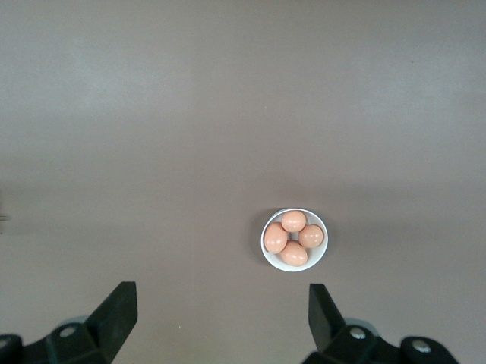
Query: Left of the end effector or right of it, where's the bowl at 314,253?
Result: Right
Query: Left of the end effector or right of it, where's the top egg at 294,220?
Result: Right
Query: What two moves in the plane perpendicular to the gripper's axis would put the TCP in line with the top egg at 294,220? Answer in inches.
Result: Right: 3.9 in; down: 1.7 in
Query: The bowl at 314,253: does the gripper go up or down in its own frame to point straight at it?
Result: Down
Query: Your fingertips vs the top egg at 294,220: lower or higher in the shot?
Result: Lower
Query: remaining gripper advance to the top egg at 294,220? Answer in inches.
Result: Around 13.2 in
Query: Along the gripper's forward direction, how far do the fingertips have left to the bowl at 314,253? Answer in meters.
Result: Around 0.364 m
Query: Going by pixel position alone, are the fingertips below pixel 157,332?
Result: No
